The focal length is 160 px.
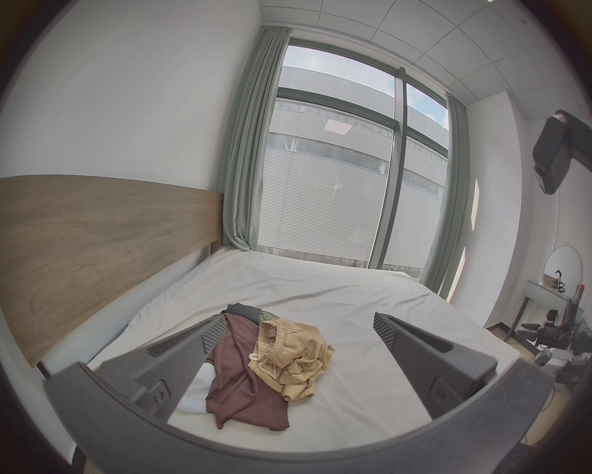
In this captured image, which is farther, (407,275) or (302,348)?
(407,275)

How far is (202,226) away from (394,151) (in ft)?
6.518

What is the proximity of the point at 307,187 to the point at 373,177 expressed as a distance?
735 mm

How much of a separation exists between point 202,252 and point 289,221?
2.776 ft

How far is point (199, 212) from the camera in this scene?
926 mm

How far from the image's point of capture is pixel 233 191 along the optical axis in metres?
1.240

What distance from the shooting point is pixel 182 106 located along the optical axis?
1.832 feet

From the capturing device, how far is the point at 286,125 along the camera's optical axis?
1.391m

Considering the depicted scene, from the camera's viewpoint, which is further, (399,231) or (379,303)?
(399,231)

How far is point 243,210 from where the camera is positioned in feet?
4.339

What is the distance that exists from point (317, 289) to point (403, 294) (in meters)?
0.699

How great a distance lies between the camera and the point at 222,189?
4.061 ft

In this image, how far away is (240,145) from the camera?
117.3 cm

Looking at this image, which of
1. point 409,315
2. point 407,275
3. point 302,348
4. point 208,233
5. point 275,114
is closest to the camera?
point 302,348

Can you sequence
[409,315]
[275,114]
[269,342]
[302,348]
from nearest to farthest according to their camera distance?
[302,348], [269,342], [409,315], [275,114]

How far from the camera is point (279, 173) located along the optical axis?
4.847 feet

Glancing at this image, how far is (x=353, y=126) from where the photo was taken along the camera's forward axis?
143.8cm

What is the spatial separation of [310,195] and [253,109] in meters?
0.951

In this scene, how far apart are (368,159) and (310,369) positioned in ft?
5.943

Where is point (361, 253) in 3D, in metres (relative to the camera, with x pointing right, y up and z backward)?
(0.733, -0.184, -1.698)

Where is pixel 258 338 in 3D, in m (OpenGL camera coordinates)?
(-0.123, -0.339, -0.474)

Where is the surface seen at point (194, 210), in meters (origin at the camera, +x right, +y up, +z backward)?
(-0.615, 0.157, -0.865)

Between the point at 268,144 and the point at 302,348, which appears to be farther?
the point at 268,144
